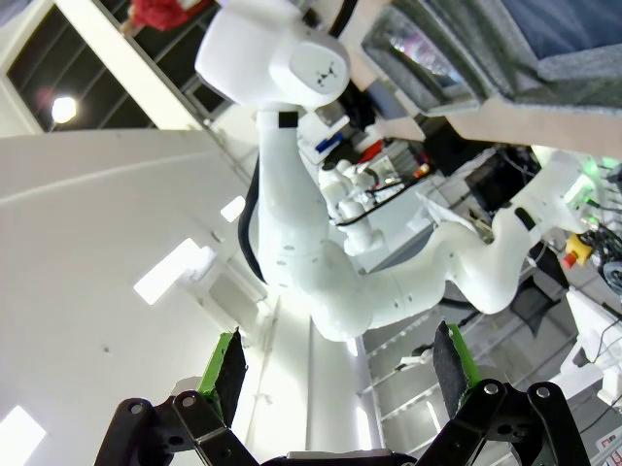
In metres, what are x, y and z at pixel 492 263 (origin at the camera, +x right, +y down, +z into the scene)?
(0.362, 0.041, 0.642)

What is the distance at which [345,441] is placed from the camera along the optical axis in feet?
8.903

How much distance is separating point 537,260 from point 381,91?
156.7 cm

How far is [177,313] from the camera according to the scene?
7.383ft

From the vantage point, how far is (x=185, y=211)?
3281mm

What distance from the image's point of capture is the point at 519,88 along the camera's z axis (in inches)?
14.45

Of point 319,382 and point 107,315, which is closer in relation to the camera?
point 107,315

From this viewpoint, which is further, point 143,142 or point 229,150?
point 229,150

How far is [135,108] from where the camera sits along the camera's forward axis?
5.302 meters

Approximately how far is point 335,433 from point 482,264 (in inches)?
100.69

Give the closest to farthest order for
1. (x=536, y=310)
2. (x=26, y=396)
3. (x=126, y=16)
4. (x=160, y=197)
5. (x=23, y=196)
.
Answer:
1. (x=26, y=396)
2. (x=23, y=196)
3. (x=536, y=310)
4. (x=160, y=197)
5. (x=126, y=16)

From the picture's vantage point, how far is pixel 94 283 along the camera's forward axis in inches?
69.67

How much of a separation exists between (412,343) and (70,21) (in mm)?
7842

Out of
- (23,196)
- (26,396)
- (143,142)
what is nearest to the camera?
(26,396)

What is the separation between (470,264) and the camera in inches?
25.91

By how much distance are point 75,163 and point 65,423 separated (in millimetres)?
1882

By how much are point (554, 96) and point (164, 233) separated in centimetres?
283.8

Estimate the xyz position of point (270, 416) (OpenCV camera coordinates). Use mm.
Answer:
(-265, 1207, 2262)

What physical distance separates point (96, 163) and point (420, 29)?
9.058 feet

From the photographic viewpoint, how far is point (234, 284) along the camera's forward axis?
3156 mm

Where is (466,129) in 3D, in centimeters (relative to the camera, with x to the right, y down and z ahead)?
(37.7, -27.0, 76.6)

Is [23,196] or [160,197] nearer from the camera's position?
[23,196]

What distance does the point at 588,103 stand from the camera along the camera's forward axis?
23.4 centimetres
